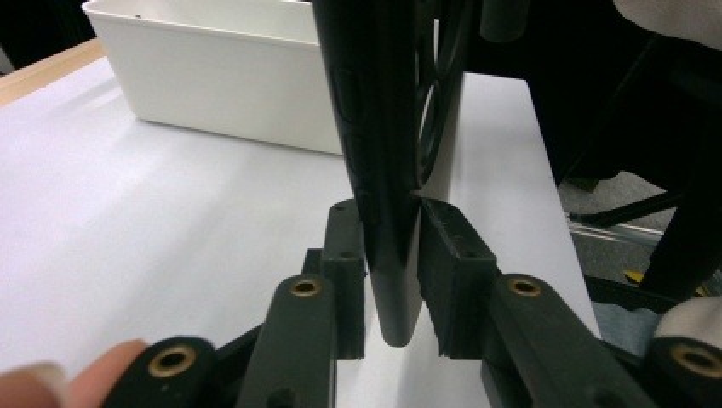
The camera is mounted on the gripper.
d(pixel (636, 247), pixel (297, 228)) (cm) = 140.1
d(pixel (67, 133), pixel (452, 245)) (cm) = 37.3
d(pixel (239, 359), pixel (0, 286)) (cm) = 23.3
